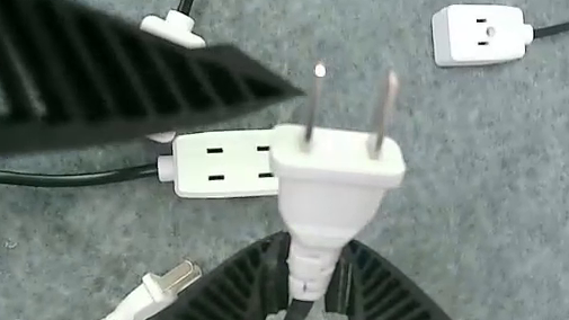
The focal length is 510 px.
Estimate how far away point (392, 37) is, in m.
0.27
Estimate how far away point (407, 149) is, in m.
0.28
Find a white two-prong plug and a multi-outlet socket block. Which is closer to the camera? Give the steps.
White two-prong plug: pixel (335, 169), depth ≈ 8.4 cm
Multi-outlet socket block: pixel (222, 167), depth ≈ 22.1 cm
Compare the depths: 8.4 < 22.1
Closer to the camera: white two-prong plug
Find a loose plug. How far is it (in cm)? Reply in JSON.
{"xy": [147, 299], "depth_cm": 21.8}
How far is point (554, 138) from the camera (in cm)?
31.4
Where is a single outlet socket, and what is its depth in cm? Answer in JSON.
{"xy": [481, 33], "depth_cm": 27.1}
